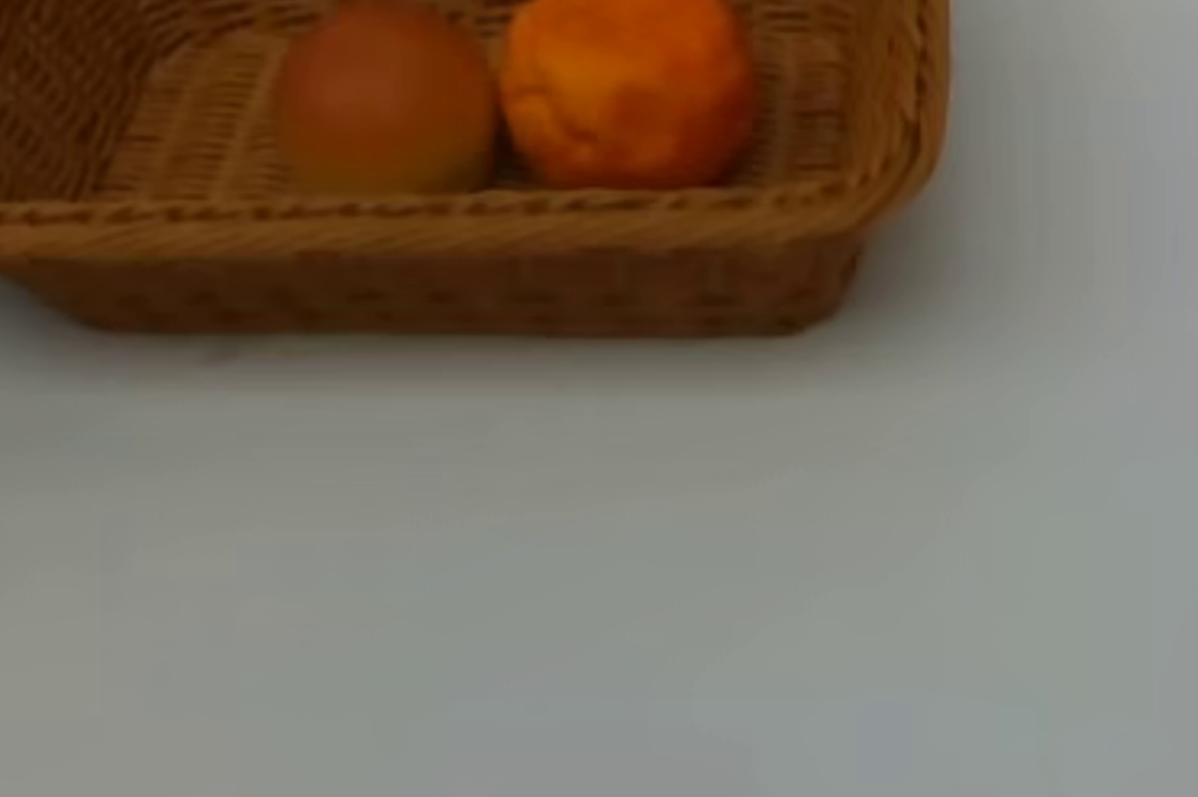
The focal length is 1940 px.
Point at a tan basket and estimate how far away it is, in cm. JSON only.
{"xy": [79, 146], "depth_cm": 62.1}
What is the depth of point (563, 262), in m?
0.514
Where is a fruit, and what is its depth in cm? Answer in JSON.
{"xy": [631, 75], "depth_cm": 53.7}
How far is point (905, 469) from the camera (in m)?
0.511
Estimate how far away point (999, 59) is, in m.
0.633
